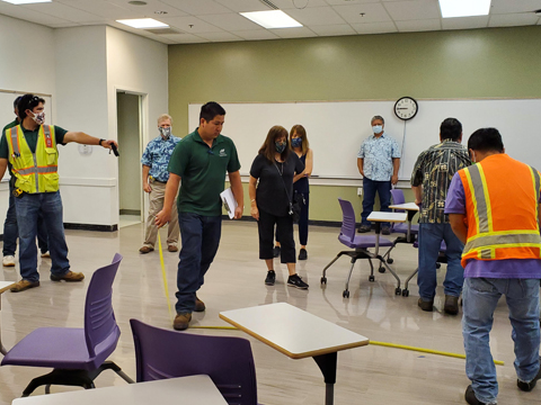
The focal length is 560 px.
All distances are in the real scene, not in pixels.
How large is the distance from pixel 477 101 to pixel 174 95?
5.19 meters

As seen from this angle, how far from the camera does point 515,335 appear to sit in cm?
317

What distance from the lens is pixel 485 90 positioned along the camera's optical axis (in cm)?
871

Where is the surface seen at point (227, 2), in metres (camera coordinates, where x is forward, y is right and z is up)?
(6.97, -0.55, 2.51)

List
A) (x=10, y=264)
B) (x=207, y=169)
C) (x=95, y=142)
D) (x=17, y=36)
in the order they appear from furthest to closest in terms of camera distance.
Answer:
(x=17, y=36)
(x=10, y=264)
(x=95, y=142)
(x=207, y=169)

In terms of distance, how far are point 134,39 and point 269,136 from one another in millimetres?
4904

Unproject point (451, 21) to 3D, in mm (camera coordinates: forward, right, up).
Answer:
(8118, 2582, 2588)

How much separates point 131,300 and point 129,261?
5.44 feet

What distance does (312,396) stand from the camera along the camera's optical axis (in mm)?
3135

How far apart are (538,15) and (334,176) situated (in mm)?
3728

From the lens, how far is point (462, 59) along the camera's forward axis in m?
8.75

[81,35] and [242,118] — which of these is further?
[242,118]

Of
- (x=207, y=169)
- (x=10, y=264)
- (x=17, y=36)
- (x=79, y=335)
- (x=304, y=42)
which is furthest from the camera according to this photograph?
(x=304, y=42)

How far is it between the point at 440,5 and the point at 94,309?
6.28 m

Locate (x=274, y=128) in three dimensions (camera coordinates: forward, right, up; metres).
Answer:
(5.10, 0.03, 0.68)

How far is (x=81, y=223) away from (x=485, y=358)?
704 centimetres

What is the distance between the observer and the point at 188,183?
4.08 metres

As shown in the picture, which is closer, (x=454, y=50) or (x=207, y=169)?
(x=207, y=169)

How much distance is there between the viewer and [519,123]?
8.62 m

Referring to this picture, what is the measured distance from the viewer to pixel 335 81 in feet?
30.6

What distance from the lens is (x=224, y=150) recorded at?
13.7 ft

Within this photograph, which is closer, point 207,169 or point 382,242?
point 207,169

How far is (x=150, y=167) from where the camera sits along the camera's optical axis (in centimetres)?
688
